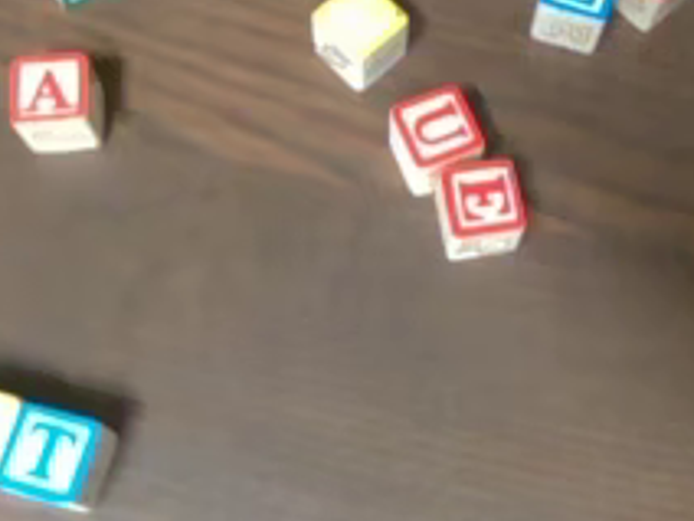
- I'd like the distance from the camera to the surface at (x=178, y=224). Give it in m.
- 0.450 m
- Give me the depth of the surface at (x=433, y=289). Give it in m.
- 0.438 m
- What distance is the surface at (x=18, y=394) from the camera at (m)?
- 0.430 m
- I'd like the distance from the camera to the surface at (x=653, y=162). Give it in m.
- 0.453 m
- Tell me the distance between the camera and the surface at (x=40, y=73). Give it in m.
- 0.437 m
